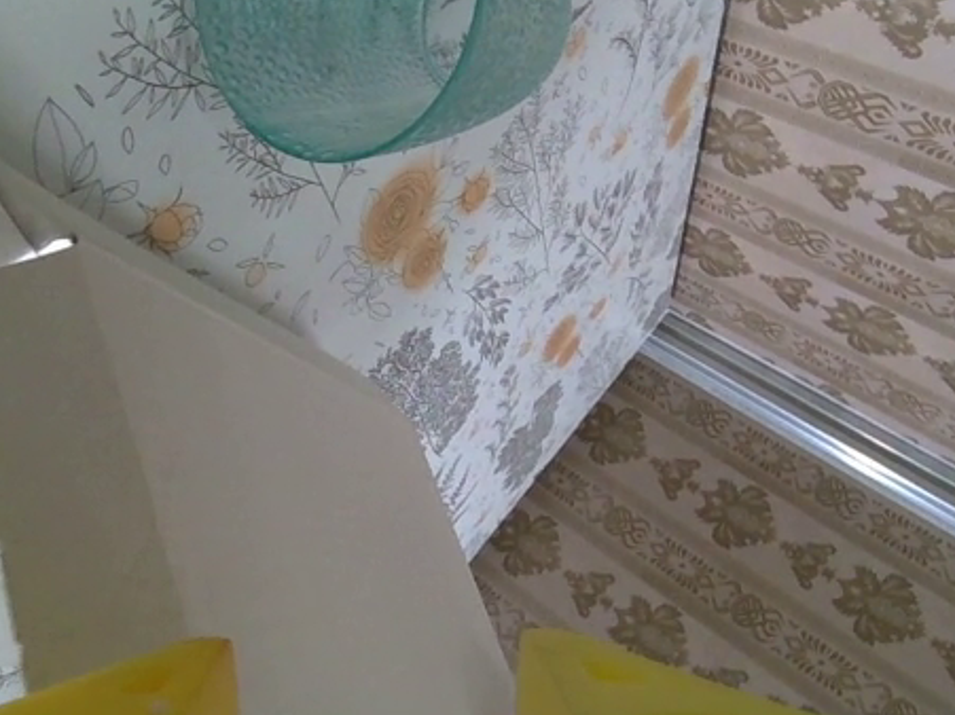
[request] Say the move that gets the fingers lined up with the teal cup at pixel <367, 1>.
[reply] left 1mm / up 64mm
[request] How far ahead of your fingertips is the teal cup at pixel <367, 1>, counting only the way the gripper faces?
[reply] 207mm
